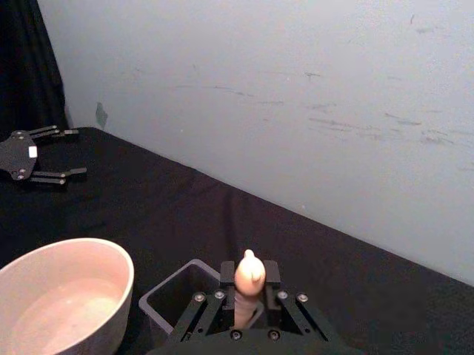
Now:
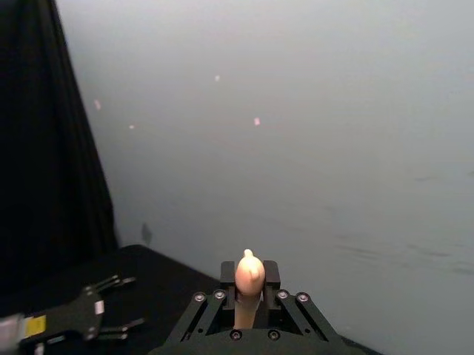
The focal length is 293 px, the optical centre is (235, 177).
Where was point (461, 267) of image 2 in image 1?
[430, 136]
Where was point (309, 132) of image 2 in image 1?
out of view
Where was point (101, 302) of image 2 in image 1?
[34, 148]
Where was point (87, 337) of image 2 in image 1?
[16, 177]
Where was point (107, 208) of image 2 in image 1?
[55, 85]
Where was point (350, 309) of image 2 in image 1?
[308, 187]
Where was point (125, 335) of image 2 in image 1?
[63, 180]
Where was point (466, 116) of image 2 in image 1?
out of view
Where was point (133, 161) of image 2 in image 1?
[86, 23]
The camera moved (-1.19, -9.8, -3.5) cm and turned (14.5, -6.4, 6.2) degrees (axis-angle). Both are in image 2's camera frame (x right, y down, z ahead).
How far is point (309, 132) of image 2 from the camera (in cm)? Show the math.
In image 1: out of view, so can't triangulate
Depth by eye ≈ 43.0 cm
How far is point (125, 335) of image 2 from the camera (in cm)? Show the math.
In image 1: (63, 180)
Lens distortion: small
Without the rotation = (63, 180) rotated by (-14.5, 6.4, -6.2) degrees = (104, 270)
Parallax in y = 270 - 335 = -65 px
Pixels from centre = 270 - 177 = 93 px
Depth = (focal length · move down - pixels from centre · move ahead) / parallax = (293 · (-9.8) - 93 · (-3.5)) / (-65) = (-2871.4 - (-325.5)) / (-65) = -2545.9 / (-65) = 39.2 cm
